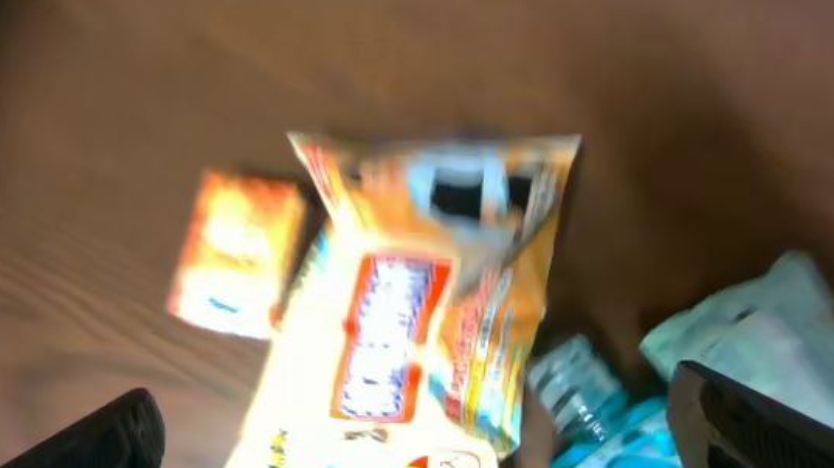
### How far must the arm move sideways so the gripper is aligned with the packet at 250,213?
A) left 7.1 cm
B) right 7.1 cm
A)

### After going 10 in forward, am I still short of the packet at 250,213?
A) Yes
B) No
B)

